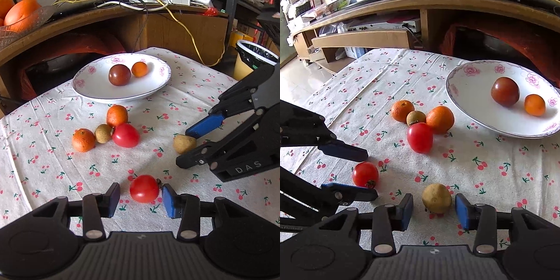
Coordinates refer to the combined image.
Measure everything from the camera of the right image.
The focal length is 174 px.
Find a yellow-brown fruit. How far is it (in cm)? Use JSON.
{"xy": [437, 198], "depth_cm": 13.9}
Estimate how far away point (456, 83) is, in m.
0.244
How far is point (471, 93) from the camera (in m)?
0.251
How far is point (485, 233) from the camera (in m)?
0.068
